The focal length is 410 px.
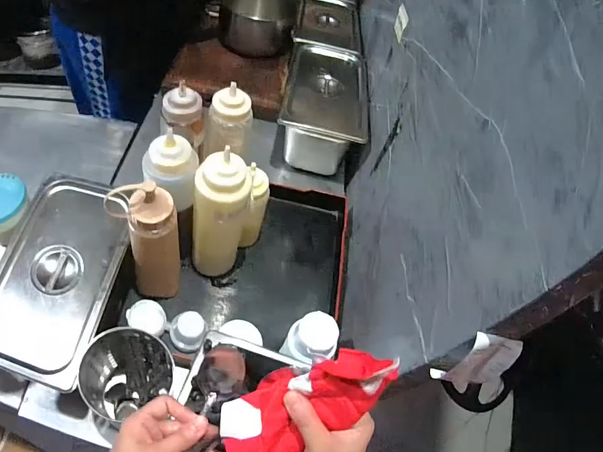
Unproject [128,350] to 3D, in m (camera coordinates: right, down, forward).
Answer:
(-0.229, 0.169, 0.502)

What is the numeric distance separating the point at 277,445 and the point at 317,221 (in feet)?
1.773

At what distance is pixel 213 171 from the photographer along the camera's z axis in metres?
0.511

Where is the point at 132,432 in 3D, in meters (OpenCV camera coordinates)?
(-0.132, 0.172, 0.288)

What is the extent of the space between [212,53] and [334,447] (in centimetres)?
96.8

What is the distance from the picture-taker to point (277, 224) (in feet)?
2.636

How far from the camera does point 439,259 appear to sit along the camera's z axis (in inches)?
16.78

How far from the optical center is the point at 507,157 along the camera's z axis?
33.4 cm

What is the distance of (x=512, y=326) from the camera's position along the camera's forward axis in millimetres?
304

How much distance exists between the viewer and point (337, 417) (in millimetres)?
315

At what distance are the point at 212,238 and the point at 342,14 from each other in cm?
84.4

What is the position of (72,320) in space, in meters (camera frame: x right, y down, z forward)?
(-0.297, 0.125, 0.468)

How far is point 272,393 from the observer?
32.6 cm

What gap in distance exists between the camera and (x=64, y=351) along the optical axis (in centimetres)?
44.1

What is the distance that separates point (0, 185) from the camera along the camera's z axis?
1.863 feet
